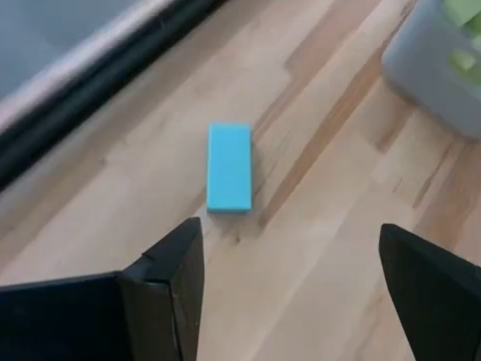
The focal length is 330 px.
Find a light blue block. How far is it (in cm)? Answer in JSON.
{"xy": [229, 187], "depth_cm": 21.5}
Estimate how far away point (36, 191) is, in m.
0.197
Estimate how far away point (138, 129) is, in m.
0.223
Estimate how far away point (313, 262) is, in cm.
22.9
